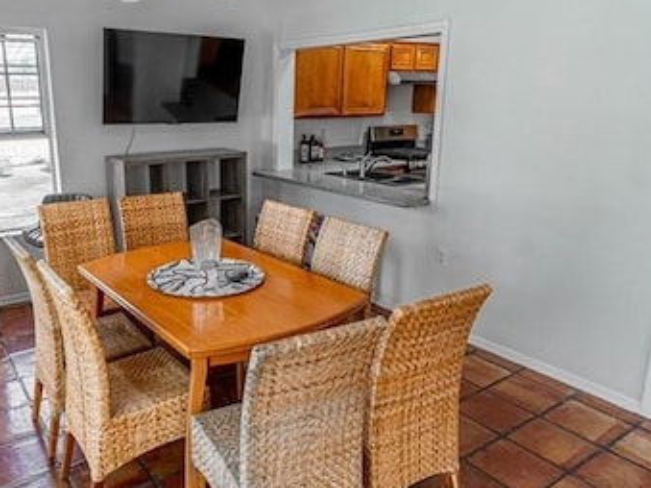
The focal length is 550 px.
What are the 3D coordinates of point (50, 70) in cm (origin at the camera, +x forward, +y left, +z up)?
(363, 196, 124)

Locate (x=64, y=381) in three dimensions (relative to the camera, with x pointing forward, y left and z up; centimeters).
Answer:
(208, 106, -55)

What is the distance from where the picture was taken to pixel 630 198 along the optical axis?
9.41 ft

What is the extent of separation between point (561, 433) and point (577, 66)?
1772mm

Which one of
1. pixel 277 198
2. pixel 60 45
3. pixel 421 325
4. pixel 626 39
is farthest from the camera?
pixel 277 198

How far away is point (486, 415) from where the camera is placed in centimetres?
287

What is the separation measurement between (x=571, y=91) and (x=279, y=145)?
8.02 ft

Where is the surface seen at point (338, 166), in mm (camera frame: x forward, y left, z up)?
(5336, -93, 749)

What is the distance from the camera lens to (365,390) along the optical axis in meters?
1.66

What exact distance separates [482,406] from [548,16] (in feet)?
6.59

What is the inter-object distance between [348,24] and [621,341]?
2.59 meters

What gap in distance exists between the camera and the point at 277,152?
4.80m

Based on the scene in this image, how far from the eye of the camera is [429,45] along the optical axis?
19.0 feet

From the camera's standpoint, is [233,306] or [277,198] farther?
[277,198]

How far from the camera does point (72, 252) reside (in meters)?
2.93

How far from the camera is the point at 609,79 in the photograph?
2830 mm

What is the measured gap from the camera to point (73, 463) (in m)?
2.25

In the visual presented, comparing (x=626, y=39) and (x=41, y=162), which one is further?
(x=41, y=162)

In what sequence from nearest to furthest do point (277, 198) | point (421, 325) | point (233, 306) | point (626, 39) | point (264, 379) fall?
point (264, 379), point (421, 325), point (233, 306), point (626, 39), point (277, 198)

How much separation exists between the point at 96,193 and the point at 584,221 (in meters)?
3.26

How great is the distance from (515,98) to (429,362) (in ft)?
6.44

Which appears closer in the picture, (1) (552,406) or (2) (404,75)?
(1) (552,406)

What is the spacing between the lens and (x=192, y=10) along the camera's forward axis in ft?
13.8
